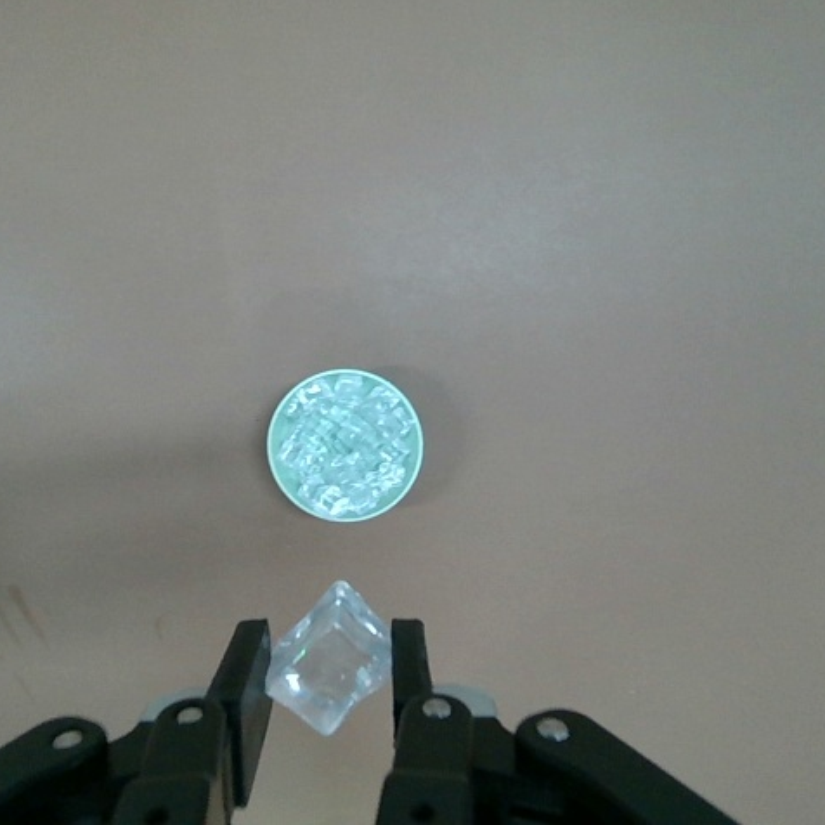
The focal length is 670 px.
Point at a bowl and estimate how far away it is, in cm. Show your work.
Pixel: (276, 448)
Edge pixels: (267, 446), (423, 446)
Size in the image = 423 - 267 = 156 px
True size ≈ 13.7 cm
Depth = focal length * true size / size in the image = 670 * 13.7 / 156 = 58.8 cm
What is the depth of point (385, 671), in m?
0.169
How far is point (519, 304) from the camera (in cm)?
61.6
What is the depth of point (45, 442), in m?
0.638
